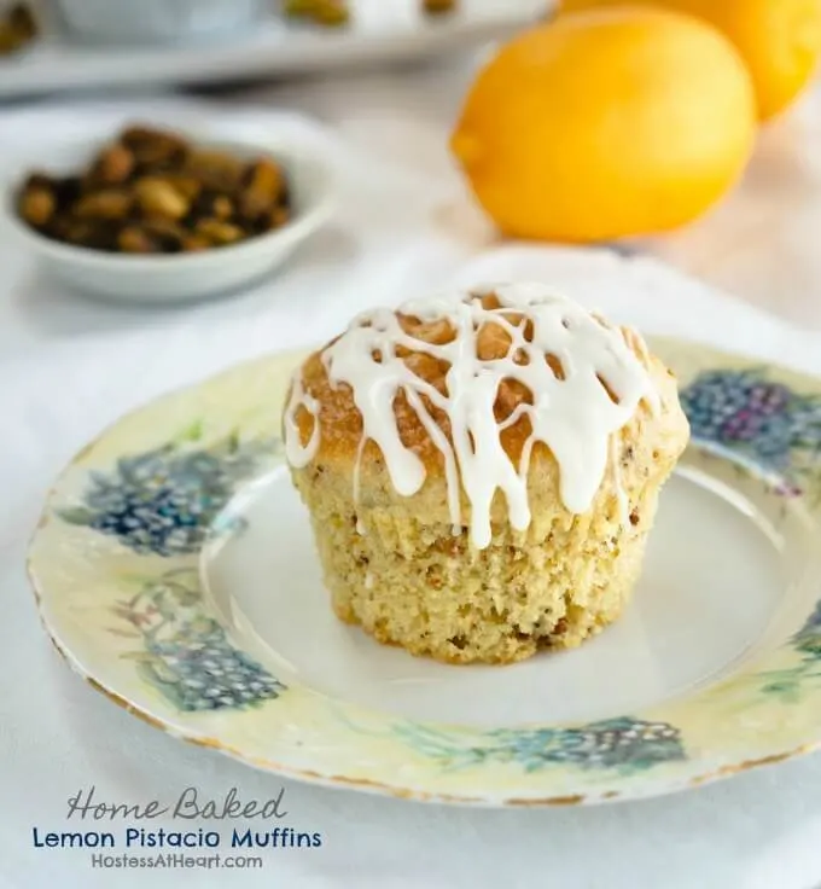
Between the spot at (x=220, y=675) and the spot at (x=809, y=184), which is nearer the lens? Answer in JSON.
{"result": "spot at (x=220, y=675)"}
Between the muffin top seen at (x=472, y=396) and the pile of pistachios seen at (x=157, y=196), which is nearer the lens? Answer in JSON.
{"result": "muffin top"}
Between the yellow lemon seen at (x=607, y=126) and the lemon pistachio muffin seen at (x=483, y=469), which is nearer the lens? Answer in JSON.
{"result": "lemon pistachio muffin"}
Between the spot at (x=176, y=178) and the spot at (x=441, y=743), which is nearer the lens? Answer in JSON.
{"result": "spot at (x=441, y=743)"}
